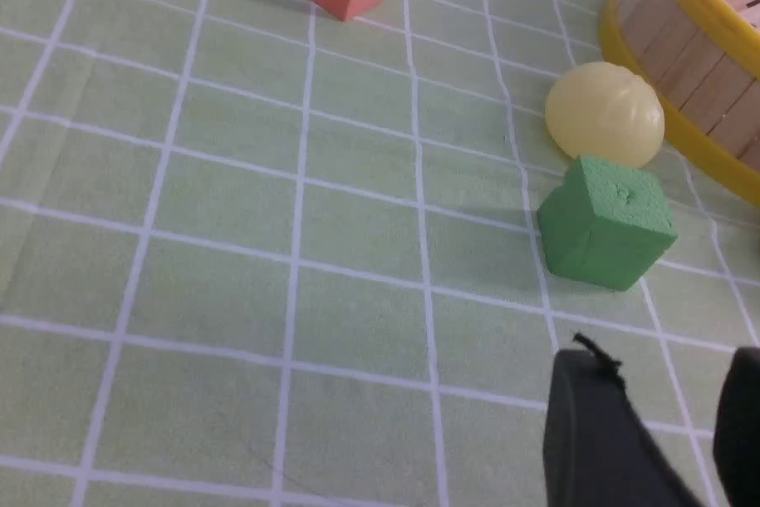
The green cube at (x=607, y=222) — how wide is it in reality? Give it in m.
Around 0.051 m, I'd say.
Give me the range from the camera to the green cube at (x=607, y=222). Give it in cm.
The green cube at (x=607, y=222) sits about 26.0 cm away.
